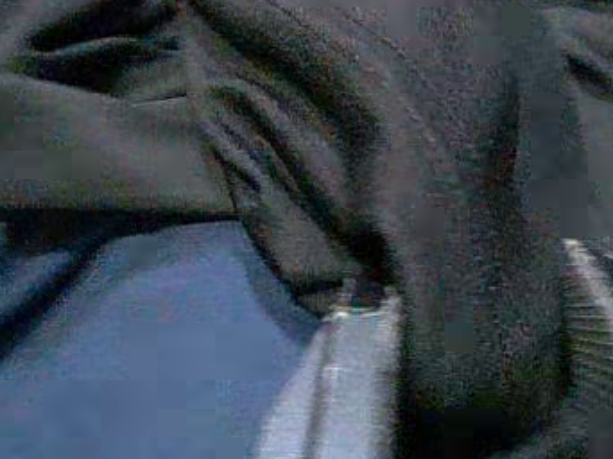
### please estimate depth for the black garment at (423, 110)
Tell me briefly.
I'd estimate 3.9 inches.

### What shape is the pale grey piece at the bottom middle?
It is a long, narrow strip.

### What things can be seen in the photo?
There is dark crumpled cloth, a smooth blue area, a pale grey strip and a ribbed grey part at the right edge.

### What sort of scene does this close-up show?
A pile of fabric

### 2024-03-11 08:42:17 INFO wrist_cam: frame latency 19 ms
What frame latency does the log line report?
The log line reports a frame latency of 19 ms.

